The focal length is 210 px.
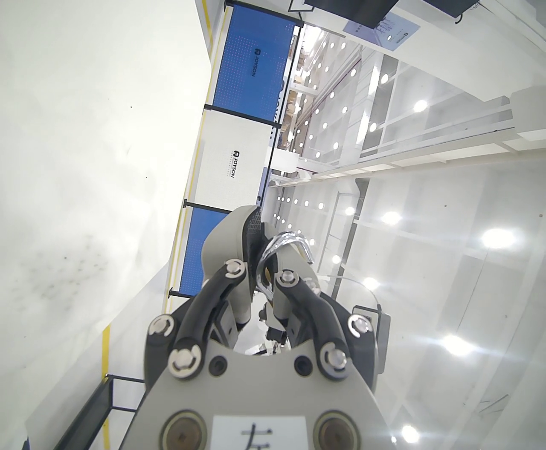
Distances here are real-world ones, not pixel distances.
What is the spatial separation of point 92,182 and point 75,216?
43 mm

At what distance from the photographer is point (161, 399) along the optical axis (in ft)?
0.167

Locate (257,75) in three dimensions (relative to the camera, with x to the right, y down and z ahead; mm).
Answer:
(-110, -2140, 2839)

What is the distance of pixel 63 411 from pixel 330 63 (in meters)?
9.090

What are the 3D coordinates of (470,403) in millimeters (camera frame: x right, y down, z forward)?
(3939, 3426, 3362)

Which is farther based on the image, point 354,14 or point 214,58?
point 214,58

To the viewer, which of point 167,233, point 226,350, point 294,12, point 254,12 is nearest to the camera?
point 226,350

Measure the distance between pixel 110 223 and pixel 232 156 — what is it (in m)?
2.917

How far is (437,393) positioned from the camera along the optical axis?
3.917m

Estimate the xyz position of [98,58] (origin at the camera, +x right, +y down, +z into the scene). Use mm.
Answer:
(-162, -163, 181)

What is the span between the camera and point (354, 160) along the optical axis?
5.730m

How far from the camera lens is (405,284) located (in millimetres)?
4579

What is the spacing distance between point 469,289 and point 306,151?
20.867ft

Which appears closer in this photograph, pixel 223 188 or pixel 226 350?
pixel 226 350

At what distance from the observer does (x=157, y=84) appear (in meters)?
0.306

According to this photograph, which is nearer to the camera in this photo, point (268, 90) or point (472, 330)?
point (268, 90)

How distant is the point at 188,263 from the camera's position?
3.309m

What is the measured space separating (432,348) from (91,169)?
19.573ft

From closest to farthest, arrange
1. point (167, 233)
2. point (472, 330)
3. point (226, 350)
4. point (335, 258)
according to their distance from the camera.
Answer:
1. point (226, 350)
2. point (167, 233)
3. point (472, 330)
4. point (335, 258)

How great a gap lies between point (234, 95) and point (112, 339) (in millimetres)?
3270

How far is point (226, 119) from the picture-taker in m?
2.909

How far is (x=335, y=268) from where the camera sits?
6.191 meters

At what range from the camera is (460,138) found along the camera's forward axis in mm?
3526
